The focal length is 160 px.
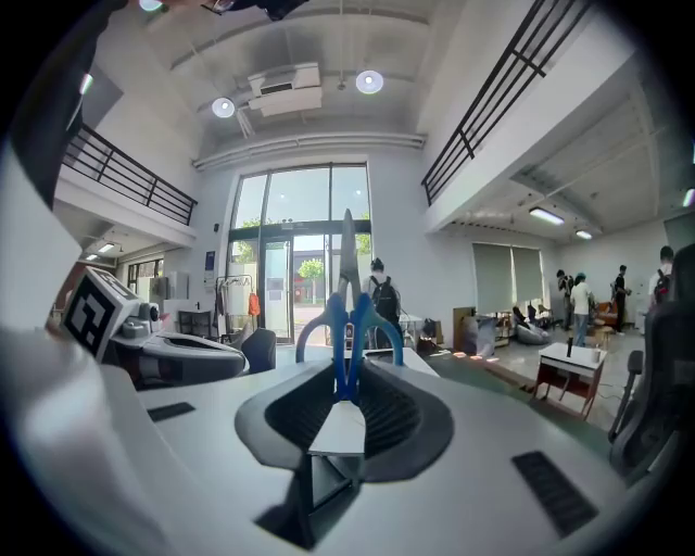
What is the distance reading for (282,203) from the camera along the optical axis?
3.630 metres

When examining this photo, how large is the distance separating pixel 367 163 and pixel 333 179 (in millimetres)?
926

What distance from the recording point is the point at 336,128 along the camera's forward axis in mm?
3130

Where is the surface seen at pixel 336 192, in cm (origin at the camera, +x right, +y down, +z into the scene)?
(-32.3, -210.7, 366.2)

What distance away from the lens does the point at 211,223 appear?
324.8cm

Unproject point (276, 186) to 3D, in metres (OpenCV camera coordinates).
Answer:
(-1.877, -2.419, 3.675)

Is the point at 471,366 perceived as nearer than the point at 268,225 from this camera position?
Yes

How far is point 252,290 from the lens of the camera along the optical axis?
3.431m

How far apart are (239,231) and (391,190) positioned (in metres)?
3.757

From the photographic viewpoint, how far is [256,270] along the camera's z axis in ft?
11.416

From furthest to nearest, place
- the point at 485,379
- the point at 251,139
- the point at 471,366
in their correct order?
1. the point at 251,139
2. the point at 471,366
3. the point at 485,379

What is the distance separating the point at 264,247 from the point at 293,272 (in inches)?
37.32

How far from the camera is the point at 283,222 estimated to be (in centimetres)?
356.6

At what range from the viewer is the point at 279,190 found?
366.3cm

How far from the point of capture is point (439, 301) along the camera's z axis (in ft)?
10.570

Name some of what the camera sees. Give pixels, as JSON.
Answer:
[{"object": "scissors", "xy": [345, 310]}]

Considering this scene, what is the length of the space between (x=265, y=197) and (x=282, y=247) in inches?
57.88

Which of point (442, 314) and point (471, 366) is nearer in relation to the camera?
point (471, 366)
